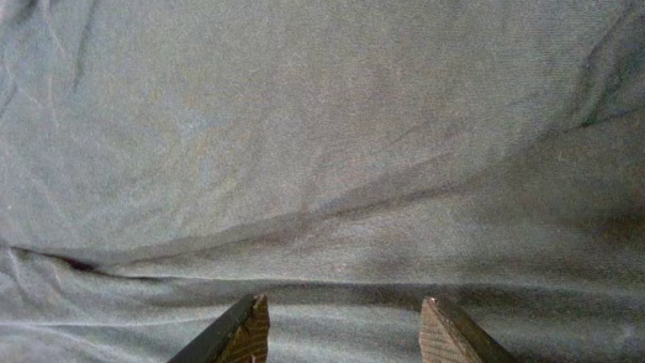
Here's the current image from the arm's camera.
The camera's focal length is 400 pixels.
Is the point at (199, 157) out past 0.11 meters from the camera? yes
Taking the point at (580, 70) as the reference, how far behind it is the point at (361, 191) in depth? Measure in m. Digits only. 0.044
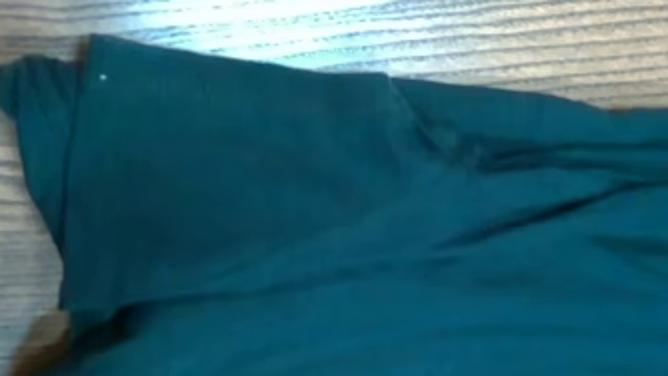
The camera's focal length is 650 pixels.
Is the point at (213, 54) out past 0.6 meters from the camera? no
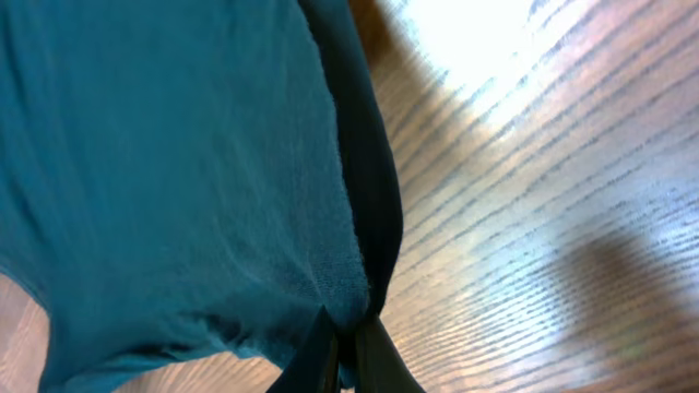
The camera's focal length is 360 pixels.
Is the point at (620, 169) out past 0.1 meters from the camera? yes
